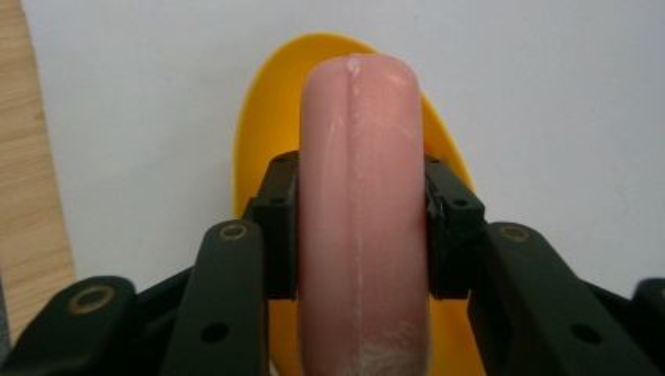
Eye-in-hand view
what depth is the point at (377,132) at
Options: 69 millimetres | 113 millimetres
69 millimetres
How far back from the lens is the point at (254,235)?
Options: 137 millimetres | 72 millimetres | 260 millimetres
72 millimetres
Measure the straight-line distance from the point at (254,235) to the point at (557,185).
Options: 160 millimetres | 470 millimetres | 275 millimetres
160 millimetres
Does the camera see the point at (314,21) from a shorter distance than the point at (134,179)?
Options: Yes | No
No
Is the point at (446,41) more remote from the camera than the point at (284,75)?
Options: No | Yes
Yes
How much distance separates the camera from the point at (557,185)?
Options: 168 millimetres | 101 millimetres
168 millimetres
